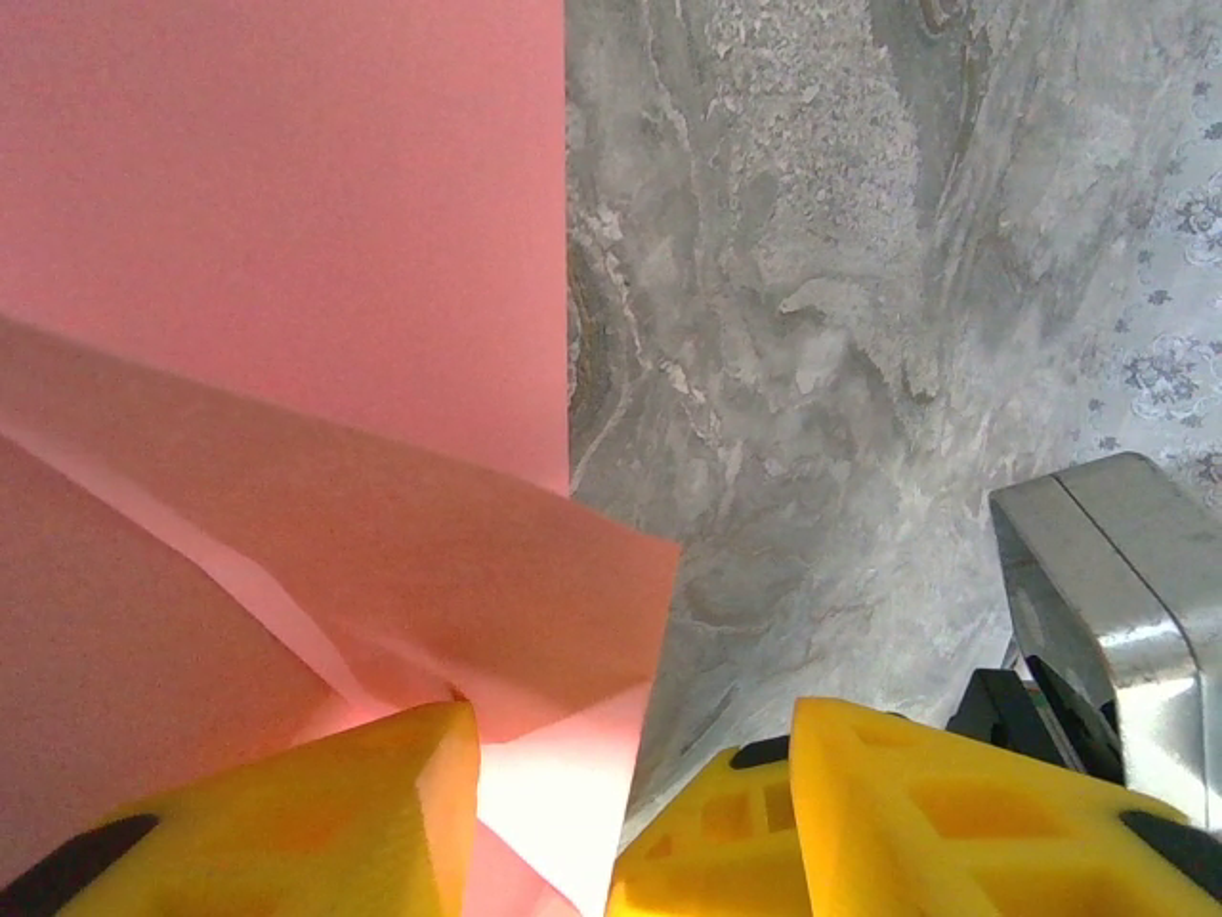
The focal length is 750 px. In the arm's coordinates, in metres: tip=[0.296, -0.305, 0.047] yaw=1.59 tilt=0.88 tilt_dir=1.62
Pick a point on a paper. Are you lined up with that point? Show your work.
Paper: at (287, 287)
Where the gripper would land, going straight down: (541, 685)
Offset right in the picture ≈ -0.020 m
Offset up in the picture ≈ 0.056 m
Picture right, in the arm's axes = (cos(yaw), sin(yaw)) = (cos(1.59), sin(1.59)) = (-0.019, 1.000)
Picture up, in the arm's axes = (-sin(yaw), cos(yaw)) = (-1.000, -0.019)
Move = offset right × picture right + offset up × picture up = -0.020 × (-0.019, 1.000) + 0.056 × (-1.000, -0.019) = (-0.056, -0.021) m
New position = tip + move = (0.296, -0.305) + (-0.056, -0.021) = (0.240, -0.326) m
Distance to move = √((-0.056)² + (-0.021)²) = 0.060 m
Lined up (within 0.02 m)? 0.060 ≥ 0.02, so no
